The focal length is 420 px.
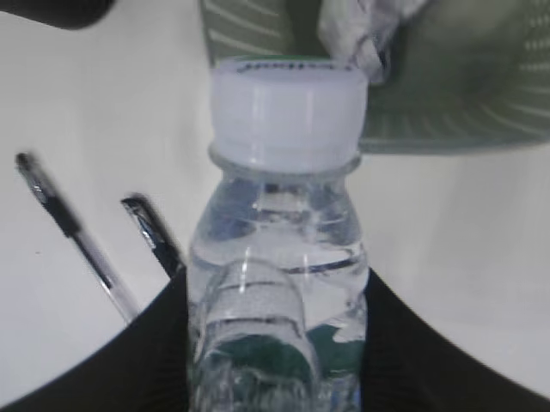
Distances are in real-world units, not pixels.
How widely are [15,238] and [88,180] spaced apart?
8.2 centimetres

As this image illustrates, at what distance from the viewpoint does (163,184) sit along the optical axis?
0.286 metres

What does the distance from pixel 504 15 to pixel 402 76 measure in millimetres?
56

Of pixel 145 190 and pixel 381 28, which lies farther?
pixel 145 190

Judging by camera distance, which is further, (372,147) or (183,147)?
(183,147)

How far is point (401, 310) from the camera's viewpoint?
0.300 feet

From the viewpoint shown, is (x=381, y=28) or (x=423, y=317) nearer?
(x=381, y=28)

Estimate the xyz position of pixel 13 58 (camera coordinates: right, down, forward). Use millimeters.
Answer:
(-185, -92, 299)

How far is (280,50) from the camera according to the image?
0.237 meters

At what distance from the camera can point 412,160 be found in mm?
242

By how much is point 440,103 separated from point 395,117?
0.026 m

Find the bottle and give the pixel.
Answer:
(279, 249)

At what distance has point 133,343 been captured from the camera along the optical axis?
3.08 inches

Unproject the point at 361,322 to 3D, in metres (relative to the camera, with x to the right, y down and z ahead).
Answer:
(0.019, 0.030, 0.095)

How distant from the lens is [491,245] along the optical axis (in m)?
0.238

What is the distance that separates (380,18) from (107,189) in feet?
0.686

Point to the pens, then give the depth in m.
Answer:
(73, 233), 0.303 m

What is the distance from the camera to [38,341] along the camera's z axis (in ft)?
1.098

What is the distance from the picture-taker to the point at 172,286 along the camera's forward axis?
103mm
